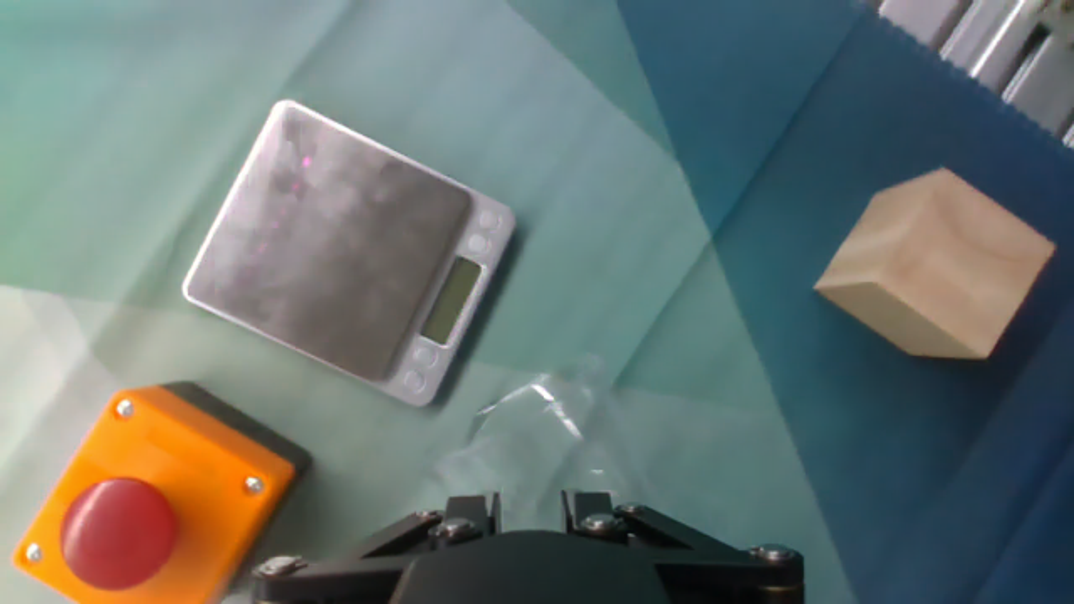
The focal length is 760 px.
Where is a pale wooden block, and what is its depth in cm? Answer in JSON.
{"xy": [937, 262], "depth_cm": 32.1}
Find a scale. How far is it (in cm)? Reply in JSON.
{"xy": [356, 244], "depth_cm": 35.1}
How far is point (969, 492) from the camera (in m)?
0.376
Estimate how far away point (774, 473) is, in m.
0.371
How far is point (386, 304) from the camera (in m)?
0.352
